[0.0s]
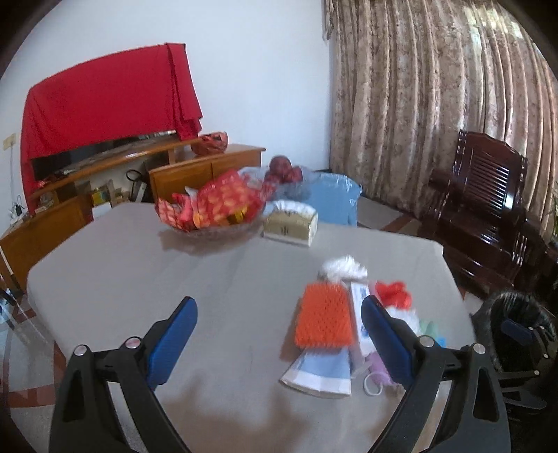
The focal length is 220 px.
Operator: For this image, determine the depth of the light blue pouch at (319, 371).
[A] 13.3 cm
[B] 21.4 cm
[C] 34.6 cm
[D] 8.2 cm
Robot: [B]
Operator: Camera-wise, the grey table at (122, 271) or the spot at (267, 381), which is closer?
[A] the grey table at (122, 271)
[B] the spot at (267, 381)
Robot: [B]
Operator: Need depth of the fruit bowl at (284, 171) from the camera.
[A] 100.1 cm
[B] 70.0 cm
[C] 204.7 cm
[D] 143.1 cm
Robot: [B]
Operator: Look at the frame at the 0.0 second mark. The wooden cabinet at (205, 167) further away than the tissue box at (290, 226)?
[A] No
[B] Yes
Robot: [B]
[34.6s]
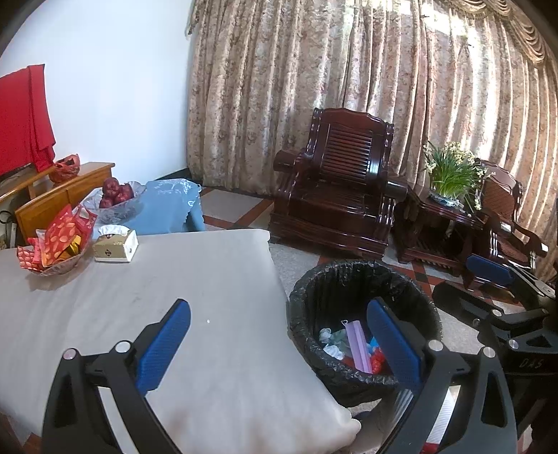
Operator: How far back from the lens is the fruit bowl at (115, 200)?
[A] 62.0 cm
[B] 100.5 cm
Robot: [A]
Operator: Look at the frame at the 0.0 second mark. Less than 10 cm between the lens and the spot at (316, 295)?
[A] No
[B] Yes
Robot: [A]
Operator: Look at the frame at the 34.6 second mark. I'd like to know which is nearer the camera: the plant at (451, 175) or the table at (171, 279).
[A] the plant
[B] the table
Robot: [B]
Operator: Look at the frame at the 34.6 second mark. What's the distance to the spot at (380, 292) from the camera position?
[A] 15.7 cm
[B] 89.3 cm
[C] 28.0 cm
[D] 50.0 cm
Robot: [D]
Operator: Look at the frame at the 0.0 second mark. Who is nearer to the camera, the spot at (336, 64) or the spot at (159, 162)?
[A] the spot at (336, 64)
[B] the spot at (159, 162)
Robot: [B]
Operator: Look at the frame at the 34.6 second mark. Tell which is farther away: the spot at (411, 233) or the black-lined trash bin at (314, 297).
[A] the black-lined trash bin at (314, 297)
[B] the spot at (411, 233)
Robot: [B]
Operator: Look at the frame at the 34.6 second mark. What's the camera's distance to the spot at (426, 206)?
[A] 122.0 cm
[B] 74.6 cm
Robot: [A]
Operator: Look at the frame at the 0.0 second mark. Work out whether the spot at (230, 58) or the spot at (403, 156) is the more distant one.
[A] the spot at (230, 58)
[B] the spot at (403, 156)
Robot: [B]
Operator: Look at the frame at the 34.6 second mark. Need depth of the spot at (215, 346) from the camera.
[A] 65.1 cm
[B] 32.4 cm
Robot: [B]
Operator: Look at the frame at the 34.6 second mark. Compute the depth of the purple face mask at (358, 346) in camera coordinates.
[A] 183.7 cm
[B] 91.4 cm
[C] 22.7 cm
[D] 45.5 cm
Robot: [D]
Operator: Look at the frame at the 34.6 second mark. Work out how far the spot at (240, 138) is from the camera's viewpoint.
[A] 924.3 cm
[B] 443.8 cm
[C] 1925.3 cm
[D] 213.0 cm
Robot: [D]
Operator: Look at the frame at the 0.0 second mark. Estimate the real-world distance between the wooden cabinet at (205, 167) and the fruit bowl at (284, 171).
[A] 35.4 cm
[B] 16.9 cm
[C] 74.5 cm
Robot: [C]
